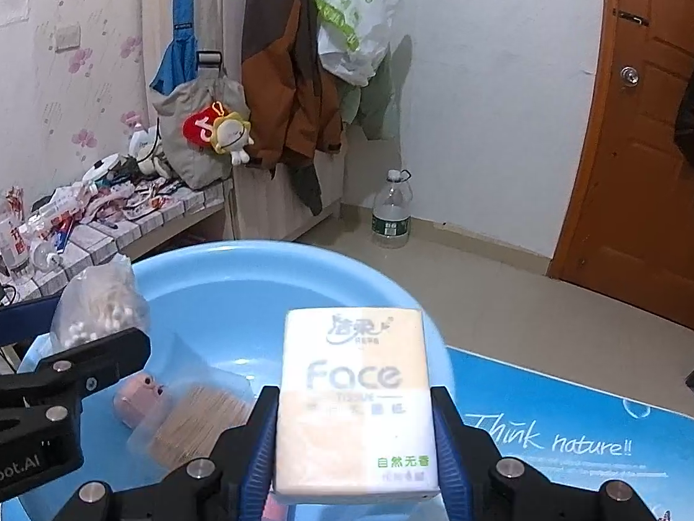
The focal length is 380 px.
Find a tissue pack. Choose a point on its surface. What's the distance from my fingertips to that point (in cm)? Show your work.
Where the fingertips would meet: at (355, 399), depth ~ 12.9 cm
Tissue pack: at (353, 428), depth ~ 10.1 cm
Ahead = object depth - fingertip depth = 10.1 - 12.9 = -2.8 cm
Right of the fingertips ~ -0.1 cm
Down from the fingertips ~ 0.1 cm
Straight-line distance = sqrt(ahead**2 + right**2 + down**2) = sqrt((-2.8)**2 + (-0.1)**2 + 0.1**2) = 2.8 cm
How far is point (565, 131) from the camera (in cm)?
115.1
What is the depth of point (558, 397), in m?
0.290
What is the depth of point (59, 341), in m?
0.145
